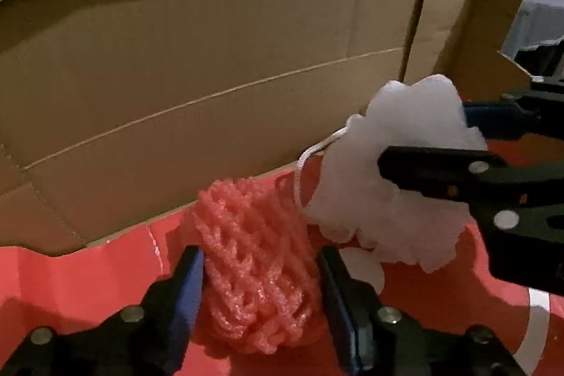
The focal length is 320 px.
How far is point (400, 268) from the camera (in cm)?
15.7
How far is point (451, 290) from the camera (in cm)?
14.6
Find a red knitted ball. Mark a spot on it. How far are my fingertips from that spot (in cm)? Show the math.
Where the fingertips would meet: pixel (260, 256), depth: about 13.1 cm
Red knitted ball: pixel (261, 297), depth: about 9.7 cm
Ahead = object depth - fingertip depth = 9.7 - 13.1 = -3.4 cm
Right of the fingertips: about 0.0 cm
Down from the fingertips: about 0.5 cm
Straight-line distance = sqrt(ahead^2 + right^2 + down^2) = sqrt((-3.4)^2 + 0.0^2 + 0.5^2) = 3.4 cm
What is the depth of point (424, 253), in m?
0.138
